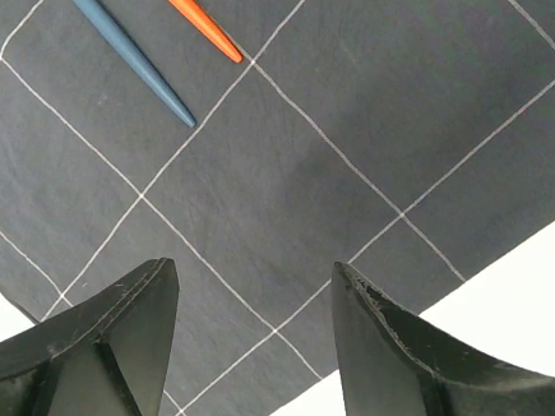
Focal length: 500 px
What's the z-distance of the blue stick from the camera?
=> 230 mm.
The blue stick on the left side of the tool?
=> Yes.
